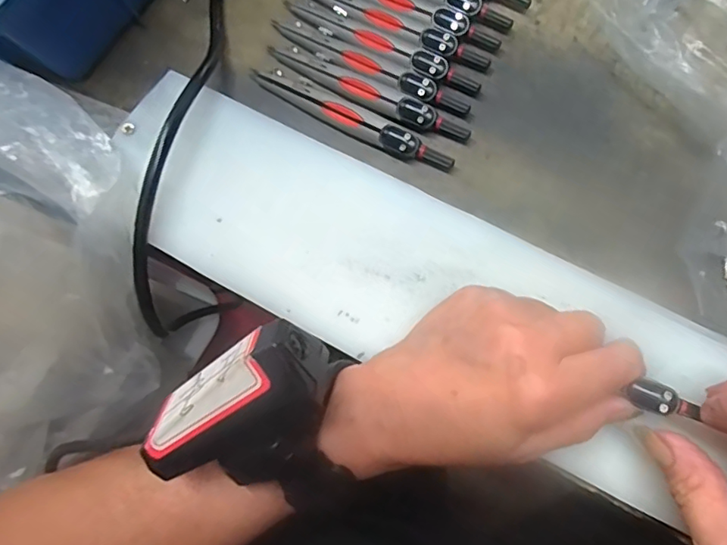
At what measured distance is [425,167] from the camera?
29.5 cm

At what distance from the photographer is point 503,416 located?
0.656 feet

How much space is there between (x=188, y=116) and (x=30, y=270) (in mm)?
106

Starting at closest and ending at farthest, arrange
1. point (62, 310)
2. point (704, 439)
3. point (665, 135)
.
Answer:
point (704, 439) < point (665, 135) < point (62, 310)

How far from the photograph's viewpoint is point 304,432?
0.20 meters

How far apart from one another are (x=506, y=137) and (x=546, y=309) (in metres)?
0.12

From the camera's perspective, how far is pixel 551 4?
308 millimetres

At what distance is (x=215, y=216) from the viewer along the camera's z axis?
0.30 meters

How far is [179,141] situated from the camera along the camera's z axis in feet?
0.99

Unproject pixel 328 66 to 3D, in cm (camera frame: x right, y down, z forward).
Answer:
(-1.8, -11.9, 31.1)

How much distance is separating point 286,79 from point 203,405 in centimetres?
19.7

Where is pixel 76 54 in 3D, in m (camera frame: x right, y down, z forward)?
(-0.157, -0.123, 0.324)

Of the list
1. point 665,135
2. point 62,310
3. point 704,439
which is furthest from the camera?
point 62,310

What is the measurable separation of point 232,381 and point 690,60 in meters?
0.27

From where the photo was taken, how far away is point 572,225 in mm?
275

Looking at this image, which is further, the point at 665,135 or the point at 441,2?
the point at 441,2

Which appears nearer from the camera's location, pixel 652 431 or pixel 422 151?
pixel 652 431

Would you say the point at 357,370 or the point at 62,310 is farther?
the point at 62,310

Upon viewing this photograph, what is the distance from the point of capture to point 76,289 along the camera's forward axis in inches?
11.95

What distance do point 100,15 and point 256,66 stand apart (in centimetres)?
8.6

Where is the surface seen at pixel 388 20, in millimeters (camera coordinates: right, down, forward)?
(17, -151, 315)

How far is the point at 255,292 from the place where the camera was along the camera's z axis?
0.29m

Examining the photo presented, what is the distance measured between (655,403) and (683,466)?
26mm
